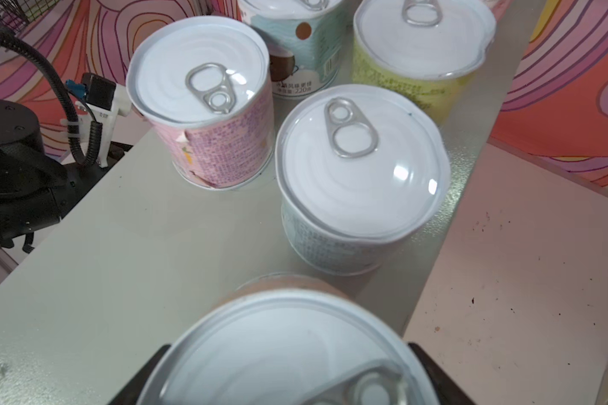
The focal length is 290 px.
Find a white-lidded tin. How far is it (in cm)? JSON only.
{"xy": [362, 160], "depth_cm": 12.8}
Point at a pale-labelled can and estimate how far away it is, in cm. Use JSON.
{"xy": [425, 27], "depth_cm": 16.0}
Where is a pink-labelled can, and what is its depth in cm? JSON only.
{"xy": [199, 89], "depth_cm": 14.8}
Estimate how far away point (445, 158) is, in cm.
12.4
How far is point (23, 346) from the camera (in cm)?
15.9
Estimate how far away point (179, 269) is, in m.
0.173
